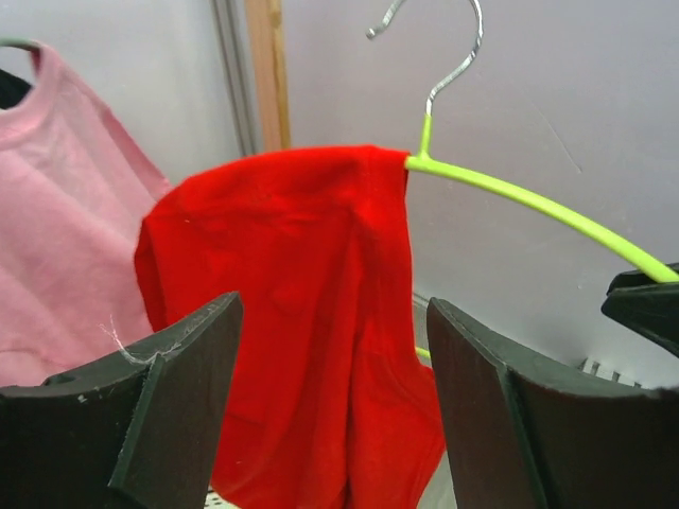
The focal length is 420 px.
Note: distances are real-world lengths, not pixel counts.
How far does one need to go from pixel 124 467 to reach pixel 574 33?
0.520 metres

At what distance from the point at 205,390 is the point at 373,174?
143 millimetres

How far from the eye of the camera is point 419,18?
1.672 ft

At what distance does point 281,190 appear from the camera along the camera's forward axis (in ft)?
0.792

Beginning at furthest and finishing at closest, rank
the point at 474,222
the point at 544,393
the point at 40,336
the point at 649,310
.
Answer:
the point at 474,222, the point at 40,336, the point at 649,310, the point at 544,393

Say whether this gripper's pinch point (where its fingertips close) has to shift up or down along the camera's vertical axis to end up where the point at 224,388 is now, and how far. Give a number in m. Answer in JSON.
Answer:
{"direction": "down", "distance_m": 0.024}

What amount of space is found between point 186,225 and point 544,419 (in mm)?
260

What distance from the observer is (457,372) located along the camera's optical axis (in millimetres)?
111

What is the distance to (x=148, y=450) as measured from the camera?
0.076m

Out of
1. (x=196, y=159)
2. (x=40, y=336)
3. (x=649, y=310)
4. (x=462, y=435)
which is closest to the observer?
(x=462, y=435)

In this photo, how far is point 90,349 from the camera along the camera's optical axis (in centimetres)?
32.5

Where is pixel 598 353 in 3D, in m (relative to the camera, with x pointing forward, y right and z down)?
(0.642, 0.404, 0.152)

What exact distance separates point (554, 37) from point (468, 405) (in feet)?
1.541

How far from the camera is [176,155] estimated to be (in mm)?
752

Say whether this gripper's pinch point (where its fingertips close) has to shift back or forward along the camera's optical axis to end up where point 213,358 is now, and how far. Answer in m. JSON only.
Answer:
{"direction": "back", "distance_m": 0.034}

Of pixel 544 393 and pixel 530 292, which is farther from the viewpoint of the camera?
pixel 530 292

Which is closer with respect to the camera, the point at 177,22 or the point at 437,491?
the point at 437,491

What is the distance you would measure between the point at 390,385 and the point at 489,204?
0.419m

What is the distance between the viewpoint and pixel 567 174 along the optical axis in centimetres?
51.1

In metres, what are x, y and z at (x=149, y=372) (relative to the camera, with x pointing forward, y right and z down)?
(0.078, -0.036, 0.022)

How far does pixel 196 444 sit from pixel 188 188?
0.200 metres

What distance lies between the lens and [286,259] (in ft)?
0.874

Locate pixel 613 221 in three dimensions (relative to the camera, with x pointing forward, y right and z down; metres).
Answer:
(0.509, 0.339, -0.043)

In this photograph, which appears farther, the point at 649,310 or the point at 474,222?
the point at 474,222

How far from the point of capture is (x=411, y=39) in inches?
20.94

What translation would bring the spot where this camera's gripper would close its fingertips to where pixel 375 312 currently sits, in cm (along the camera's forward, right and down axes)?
(9.7, 2.3, 1.6)

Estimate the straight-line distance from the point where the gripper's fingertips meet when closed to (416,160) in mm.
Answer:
95
